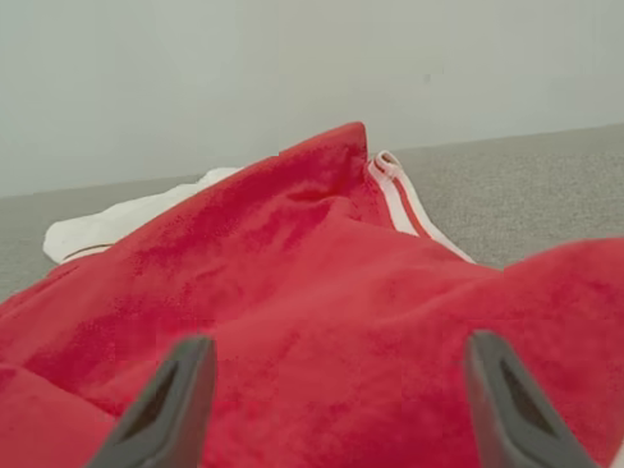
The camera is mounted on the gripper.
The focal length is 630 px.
Estimate the extra distance from the camera to the spot at pixel (523,50) compared with the spot at pixel (27,349). Reply in plain English.
With the spot at pixel (27,349) set to zero depth, the spot at pixel (523,50) sits at 25.2cm.
Estimate the extra distance from the camera to the spot at pixel (509,117) compared with the spot at pixel (39,414). Reply in plain English.
With the spot at pixel (39,414) set to zero depth, the spot at pixel (509,117) sits at 31.2cm.
Estimate the extra distance from the camera to the spot at pixel (221,35) compared with the spot at pixel (64,345). Reply in plain English.
With the spot at pixel (64,345) set to zero depth, the spot at pixel (221,35) sits at 31.9cm.
distance from camera to the spot at pixel (304,420)? Reply in plain English.
The distance from the camera to the spot at pixel (304,420) is 15.4cm.
I need the actual distance from the spot at pixel (221,35) to the spot at pixel (27,349), not the on-screen one. Reply in plain English.
The real-world distance between the spot at pixel (221,35) and the spot at pixel (27,349) is approximately 38.2cm.
